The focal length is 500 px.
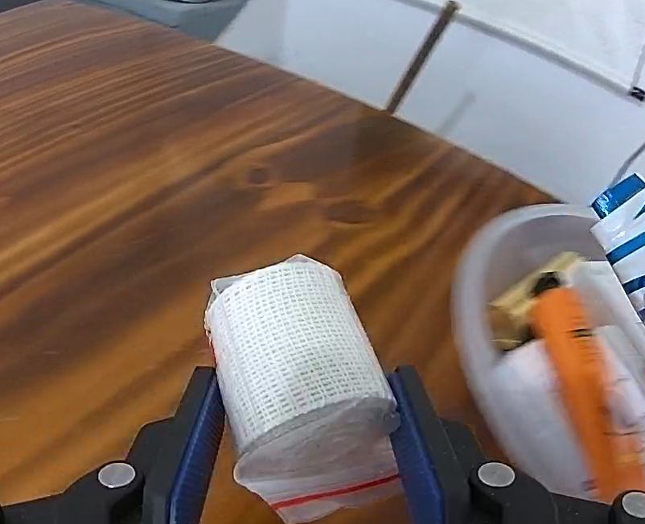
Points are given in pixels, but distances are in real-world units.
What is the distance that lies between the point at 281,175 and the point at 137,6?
123.0 centimetres

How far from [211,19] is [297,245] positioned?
1.184 meters

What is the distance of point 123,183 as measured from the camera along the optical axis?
0.956 ft

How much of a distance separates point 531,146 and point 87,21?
103.2cm

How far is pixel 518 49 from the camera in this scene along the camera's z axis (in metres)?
1.037

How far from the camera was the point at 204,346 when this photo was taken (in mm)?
215

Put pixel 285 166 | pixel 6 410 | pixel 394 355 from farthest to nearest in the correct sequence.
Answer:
1. pixel 285 166
2. pixel 394 355
3. pixel 6 410

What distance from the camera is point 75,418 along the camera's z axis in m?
0.177

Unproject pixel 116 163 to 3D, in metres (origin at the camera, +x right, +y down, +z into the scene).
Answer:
(-0.138, -0.066, 0.307)

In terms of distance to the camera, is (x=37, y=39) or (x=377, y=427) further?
(x=37, y=39)

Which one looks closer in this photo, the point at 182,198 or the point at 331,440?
the point at 331,440

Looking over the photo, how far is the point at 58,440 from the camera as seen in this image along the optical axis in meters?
0.169

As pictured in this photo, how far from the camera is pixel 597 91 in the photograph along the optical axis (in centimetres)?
96.0

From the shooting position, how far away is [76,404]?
0.182 meters

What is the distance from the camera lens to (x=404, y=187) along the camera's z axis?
331 mm

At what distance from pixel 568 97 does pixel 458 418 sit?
1.065 metres

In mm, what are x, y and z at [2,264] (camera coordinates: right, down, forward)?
(-174, 2, 229)

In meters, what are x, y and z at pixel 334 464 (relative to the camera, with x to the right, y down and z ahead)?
(0.003, 0.045, 0.104)

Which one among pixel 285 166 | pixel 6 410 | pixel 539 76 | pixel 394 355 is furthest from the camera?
pixel 539 76

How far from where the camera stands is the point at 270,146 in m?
0.344

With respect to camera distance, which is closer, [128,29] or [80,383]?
[80,383]

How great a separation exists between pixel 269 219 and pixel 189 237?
4.8cm

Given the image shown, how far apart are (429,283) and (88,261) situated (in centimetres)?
18.4
